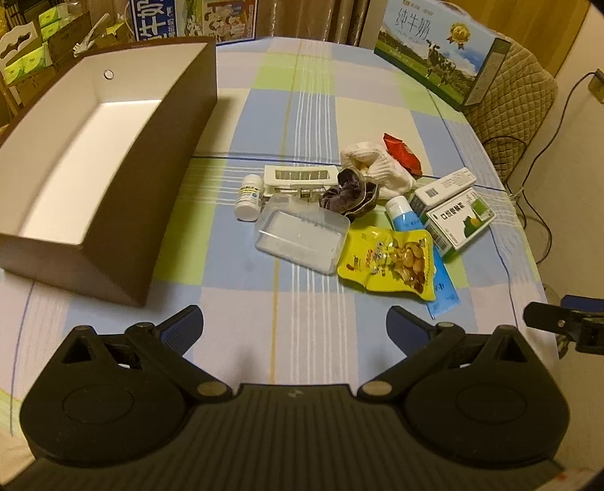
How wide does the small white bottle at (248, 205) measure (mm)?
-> 25 millimeters
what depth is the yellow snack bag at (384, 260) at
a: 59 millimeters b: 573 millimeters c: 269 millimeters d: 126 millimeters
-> c: 269 millimeters
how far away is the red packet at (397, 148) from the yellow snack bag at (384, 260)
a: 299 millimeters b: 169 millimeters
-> b: 169 millimeters
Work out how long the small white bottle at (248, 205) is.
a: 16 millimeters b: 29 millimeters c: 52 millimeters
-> c: 52 millimeters
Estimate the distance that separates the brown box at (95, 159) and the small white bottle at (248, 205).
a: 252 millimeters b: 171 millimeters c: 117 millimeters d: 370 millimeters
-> a: 252 millimeters
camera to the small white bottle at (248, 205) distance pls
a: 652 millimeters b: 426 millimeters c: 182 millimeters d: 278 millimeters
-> d: 278 millimeters
